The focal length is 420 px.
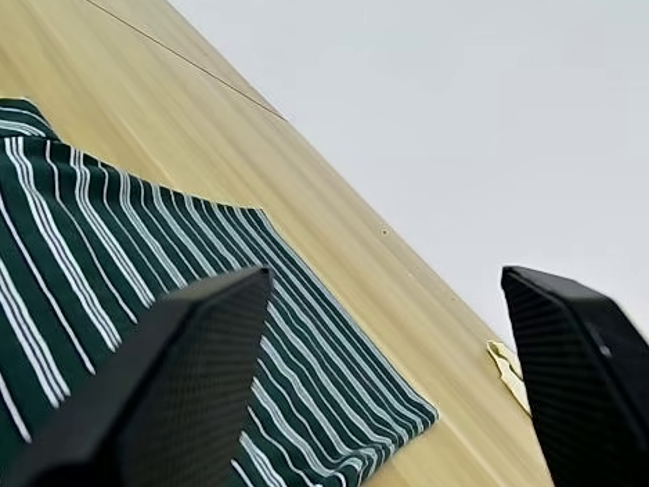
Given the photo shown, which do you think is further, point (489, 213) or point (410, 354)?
point (489, 213)

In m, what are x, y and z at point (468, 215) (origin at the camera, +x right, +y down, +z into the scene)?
(0.242, -0.048, 0.694)

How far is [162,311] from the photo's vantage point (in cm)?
6.9

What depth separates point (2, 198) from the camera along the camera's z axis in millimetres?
223

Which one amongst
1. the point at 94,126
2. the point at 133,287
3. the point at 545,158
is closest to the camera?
the point at 133,287

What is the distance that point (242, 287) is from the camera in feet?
0.272

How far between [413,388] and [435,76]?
1.732ft

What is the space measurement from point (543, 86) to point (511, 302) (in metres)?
0.678

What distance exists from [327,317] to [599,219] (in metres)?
0.475

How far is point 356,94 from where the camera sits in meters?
0.759

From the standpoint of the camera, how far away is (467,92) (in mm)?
688

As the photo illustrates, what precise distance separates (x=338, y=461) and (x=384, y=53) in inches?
26.55

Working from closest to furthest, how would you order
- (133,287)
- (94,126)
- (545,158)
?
(133,287)
(94,126)
(545,158)

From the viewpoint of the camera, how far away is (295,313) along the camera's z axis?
366mm

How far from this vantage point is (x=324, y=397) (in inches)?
12.04

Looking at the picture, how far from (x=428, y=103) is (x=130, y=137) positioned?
0.500 metres

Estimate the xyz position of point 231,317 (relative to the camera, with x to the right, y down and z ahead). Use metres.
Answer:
(-0.017, 0.014, 0.080)

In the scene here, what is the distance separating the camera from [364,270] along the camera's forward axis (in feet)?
1.886

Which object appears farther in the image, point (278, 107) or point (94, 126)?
point (278, 107)

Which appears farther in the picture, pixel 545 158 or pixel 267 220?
pixel 545 158

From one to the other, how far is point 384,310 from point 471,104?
0.393 metres

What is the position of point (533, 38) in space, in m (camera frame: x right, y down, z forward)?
(0.326, -0.321, 0.643)

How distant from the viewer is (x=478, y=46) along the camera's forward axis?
0.678 meters
